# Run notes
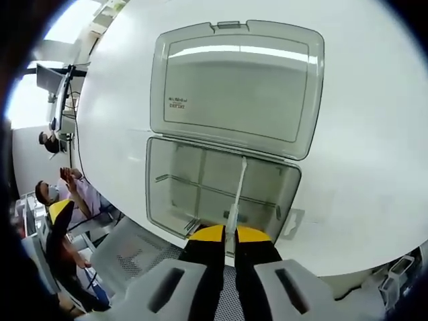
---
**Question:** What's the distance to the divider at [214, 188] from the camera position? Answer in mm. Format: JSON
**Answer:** {"value_mm": 181}

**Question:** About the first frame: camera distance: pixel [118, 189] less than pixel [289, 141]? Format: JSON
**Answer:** {"value": false}

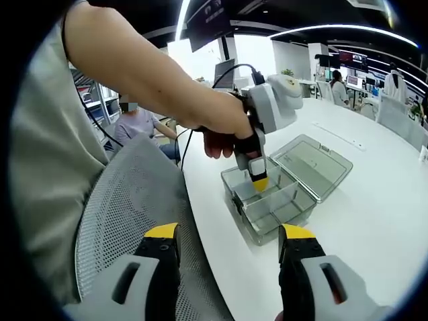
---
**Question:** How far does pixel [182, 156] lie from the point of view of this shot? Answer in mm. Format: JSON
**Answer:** {"value_mm": 486}

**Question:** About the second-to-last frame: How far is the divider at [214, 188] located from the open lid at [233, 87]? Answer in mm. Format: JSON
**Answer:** {"value_mm": 123}

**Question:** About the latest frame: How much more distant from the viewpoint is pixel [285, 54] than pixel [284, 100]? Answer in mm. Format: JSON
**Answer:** {"value_mm": 3097}

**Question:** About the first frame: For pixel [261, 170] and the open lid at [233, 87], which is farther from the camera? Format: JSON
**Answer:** {"value": "pixel [261, 170]"}

